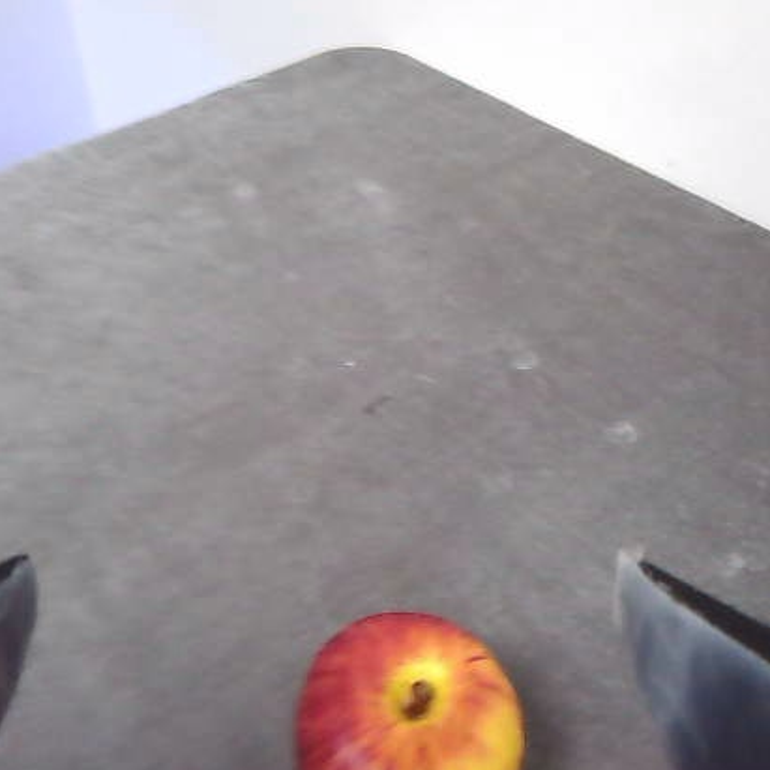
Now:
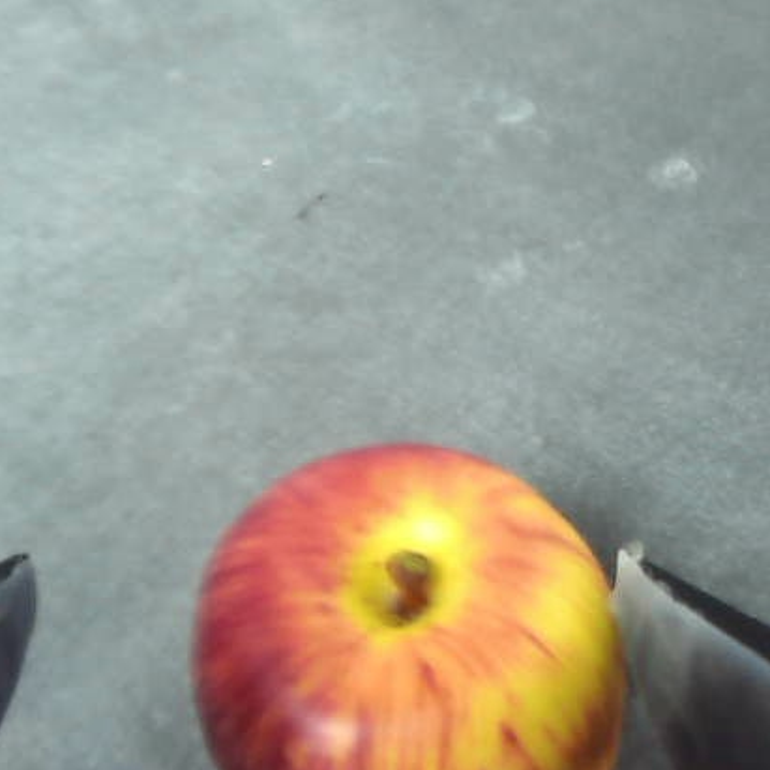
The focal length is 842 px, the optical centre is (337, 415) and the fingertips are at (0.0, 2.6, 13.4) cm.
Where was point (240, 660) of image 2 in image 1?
[326, 723]
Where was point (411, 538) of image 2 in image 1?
[425, 673]
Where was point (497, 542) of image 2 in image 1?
[468, 686]
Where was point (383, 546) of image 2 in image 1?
[410, 674]
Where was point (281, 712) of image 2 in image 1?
[346, 755]
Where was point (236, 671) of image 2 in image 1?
[323, 729]
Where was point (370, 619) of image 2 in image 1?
[397, 713]
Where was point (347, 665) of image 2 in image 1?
[383, 736]
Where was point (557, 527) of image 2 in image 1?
[501, 683]
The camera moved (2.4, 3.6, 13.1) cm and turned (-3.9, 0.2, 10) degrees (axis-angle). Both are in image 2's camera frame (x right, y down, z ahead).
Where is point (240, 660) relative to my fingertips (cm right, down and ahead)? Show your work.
Same point in image 1: (326, 723)
Lens distortion: small
Corrected for the turn = (326, 723) rotated by (3.9, -0.2, -10) degrees = (371, 657)
Disparity in x = 371 - 240 = 131 px
Pixels from centre = 371 - 337 = 34 px
Depth = (focal length · move right - pixels from centre · move ahead) / disparity = (842 · 2.4 - 34 · 13.1) / 131 = (2020.8 - 445.4) / 131 = 1575.4 / 131 = 12.0 cm
Right of the camera = (x - centre x) · depth / focal length = (240 - 337) · 12.0 / 842 = -1.4 cm
Down from the camera = (y - centre y) · depth / focal length = (660 - 415) · 12.0 / 842 = 3.5 cm
From the fingertips = (right, down, depth) - fingertips = (-1.4, 3.5, 12.0) - (0.0, 2.6, 13.4) = (-1.4, 0.9, -1.4) cm
Between the fingers? yes
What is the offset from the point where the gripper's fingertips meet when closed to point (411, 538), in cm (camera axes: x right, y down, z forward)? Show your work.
Same point in image 1: (425, 673)
Lens distortion: small
Corrected for the turn = (425, 673) rotated by (3.9, -0.2, -10) degrees = (458, 593)
Disparity in y = 593 - 538 = 55 px
Pixels from centre = 593 - 415 = 178 px
Depth = (focal length · move down - pixels from centre · move ahead) / disparity = (842 · 3.6 - 178 · 13.1) / 55 = (3031.2 - 2331.8) / 55 = 699.4 / 55 = 12.7 cm
Right of the camera = (x - centre x) · depth / focal length = (411 - 337) · 12.7 / 842 = 1.1 cm
Down from the camera = (y - centre y) · depth / focal length = (538 - 415) · 12.7 / 842 = 1.9 cm
From the fingertips = (right, down, depth) - fingertips = (1.1, 1.9, 12.7) - (0.0, 2.6, 13.4) = (1.1, -0.7, -0.7) cm
Between the fingers? yes
